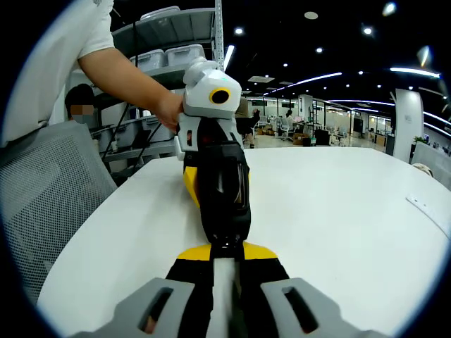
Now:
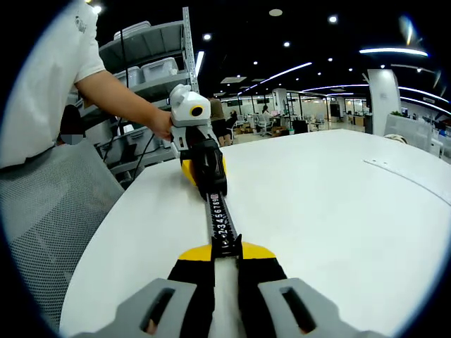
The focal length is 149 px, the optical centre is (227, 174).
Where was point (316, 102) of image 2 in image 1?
[340, 114]
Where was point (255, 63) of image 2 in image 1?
[285, 65]
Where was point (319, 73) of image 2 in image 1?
[347, 85]
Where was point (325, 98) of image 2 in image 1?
[349, 111]
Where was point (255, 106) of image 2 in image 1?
[279, 109]
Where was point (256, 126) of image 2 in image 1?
[279, 129]
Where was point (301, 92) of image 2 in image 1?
[327, 102]
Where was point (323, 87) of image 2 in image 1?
[350, 100]
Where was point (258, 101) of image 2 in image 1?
[283, 104]
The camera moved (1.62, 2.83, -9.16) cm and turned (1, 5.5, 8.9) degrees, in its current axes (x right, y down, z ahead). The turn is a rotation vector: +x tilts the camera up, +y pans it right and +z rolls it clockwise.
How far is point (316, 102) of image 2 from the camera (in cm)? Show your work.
Same point in image 1: (340, 114)
Lens distortion: too large to triangulate
Estimated depth ~ 480.5 cm
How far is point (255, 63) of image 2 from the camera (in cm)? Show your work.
Same point in image 1: (285, 65)
Lens distortion: too large to triangulate
Estimated depth ~ 367.9 cm
